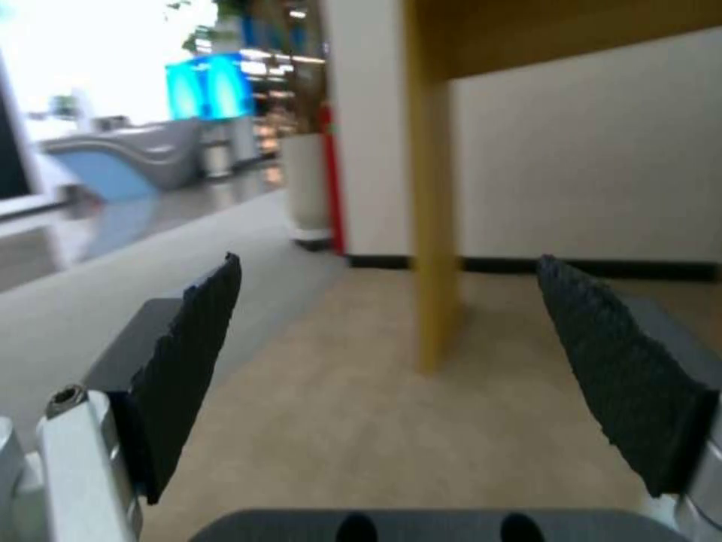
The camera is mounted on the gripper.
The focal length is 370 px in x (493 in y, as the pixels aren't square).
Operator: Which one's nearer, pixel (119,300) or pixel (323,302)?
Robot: Pixel (323,302).
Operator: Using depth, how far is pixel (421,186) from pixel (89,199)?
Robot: 5.83 metres.
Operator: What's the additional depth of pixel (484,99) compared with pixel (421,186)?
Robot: 0.48 metres.
